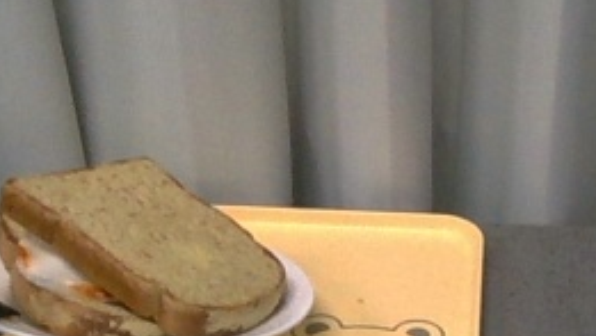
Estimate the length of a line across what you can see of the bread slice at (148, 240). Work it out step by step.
True size ≈ 13.9 cm
Endpoints: (60, 174), (258, 322)
Size in pixels = √((258 - 60)² + (322 - 174)²) = 247 px
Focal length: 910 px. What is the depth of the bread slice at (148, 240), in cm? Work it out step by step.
Distance from the camera = focal length × true size / size in pixels = 910 × 13.9 / 247 = 51.2 cm
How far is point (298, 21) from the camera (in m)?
0.662
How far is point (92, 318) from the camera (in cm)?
45.1
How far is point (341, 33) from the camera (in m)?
0.647
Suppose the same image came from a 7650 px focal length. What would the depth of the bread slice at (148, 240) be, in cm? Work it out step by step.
Distance from the camera = focal length × true size / size in pixels = 7650 × 13.9 / 247 = 430.5 cm
